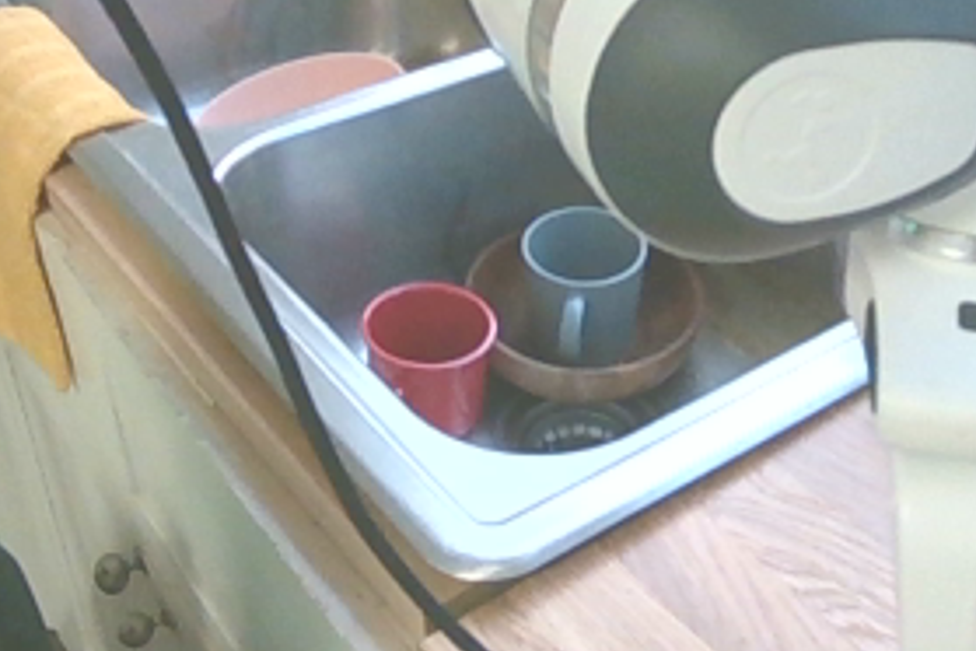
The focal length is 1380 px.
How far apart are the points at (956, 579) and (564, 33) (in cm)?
18.0
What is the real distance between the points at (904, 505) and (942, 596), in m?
0.03
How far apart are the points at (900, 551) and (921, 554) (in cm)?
0.6
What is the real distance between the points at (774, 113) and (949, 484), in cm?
12.2
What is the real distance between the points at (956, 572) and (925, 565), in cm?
0.8
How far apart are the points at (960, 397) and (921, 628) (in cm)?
7.1
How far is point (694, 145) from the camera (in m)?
0.32
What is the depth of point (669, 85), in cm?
31.1
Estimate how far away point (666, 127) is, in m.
0.32
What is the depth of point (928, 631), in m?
0.38
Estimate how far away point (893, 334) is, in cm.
37.4
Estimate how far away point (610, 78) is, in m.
0.32
